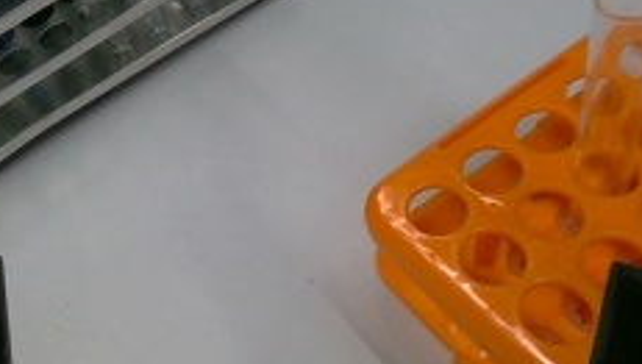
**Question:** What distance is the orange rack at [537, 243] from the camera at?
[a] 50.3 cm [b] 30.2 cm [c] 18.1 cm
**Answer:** c

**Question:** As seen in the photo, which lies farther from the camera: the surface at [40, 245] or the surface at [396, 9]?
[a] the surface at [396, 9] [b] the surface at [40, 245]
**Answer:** a

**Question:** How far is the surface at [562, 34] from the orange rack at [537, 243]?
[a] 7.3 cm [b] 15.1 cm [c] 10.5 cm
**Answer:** b

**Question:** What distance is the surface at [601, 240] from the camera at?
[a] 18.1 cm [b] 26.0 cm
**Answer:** a

